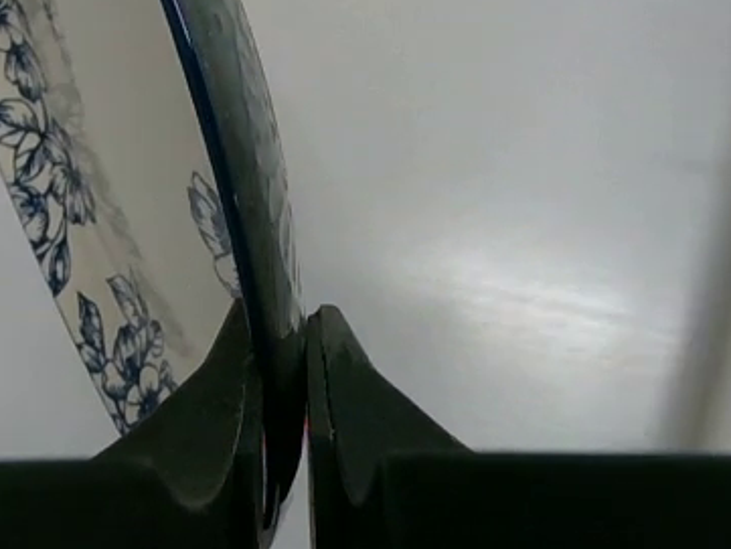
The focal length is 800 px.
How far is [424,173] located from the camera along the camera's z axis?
0.38m

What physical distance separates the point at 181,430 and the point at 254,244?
2.8 centimetres

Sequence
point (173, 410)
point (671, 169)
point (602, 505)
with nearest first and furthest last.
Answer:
point (602, 505) < point (173, 410) < point (671, 169)

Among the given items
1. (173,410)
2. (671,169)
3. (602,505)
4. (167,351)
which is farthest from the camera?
(671,169)

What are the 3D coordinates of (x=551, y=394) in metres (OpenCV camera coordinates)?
(0.083, 0.053, 0.370)

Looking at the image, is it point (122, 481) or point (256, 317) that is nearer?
point (122, 481)

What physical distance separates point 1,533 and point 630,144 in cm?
37.4

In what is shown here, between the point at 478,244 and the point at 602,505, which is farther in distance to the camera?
the point at 478,244

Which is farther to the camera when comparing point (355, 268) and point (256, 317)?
point (355, 268)

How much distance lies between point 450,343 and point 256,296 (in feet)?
0.90

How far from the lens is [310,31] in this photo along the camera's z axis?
0.39 m

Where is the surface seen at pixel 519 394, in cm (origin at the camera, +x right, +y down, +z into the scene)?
(6.8, 5.3, 37.1)

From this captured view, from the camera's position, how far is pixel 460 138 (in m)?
0.38

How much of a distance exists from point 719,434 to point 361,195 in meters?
0.19

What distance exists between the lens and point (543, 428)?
0.37 metres

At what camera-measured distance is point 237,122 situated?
104 millimetres

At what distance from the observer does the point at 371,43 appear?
1.264 feet

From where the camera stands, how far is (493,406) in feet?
1.22

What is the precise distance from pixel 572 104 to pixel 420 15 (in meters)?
0.08

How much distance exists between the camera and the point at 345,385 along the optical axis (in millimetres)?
102

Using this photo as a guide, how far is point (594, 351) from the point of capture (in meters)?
0.37

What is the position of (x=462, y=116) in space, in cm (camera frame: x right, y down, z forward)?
(4.6, -7.6, 38.0)
